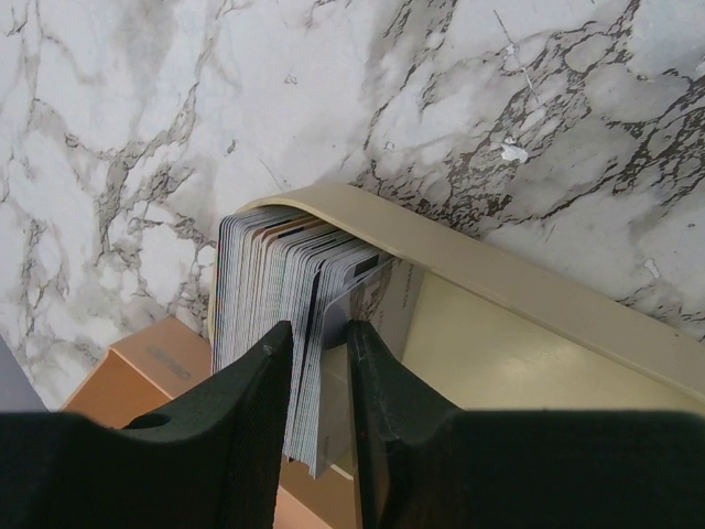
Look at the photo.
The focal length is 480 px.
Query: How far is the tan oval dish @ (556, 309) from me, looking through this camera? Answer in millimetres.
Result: 137
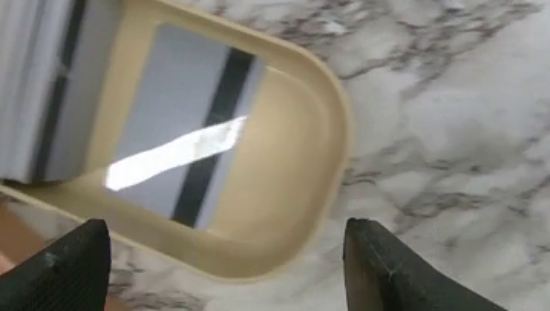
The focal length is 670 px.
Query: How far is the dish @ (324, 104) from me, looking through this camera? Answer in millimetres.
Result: 306
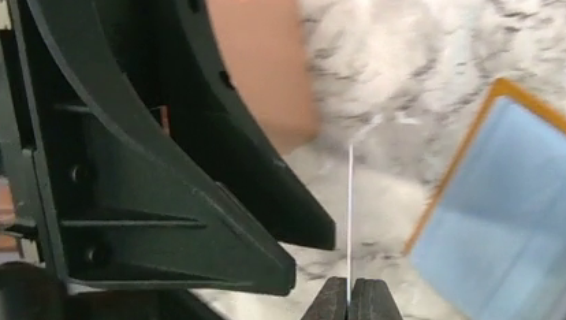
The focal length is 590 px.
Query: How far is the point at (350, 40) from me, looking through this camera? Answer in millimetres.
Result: 357
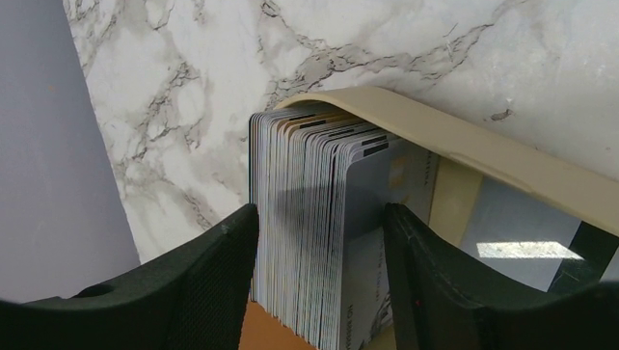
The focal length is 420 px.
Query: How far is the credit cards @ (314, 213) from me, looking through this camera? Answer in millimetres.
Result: 142
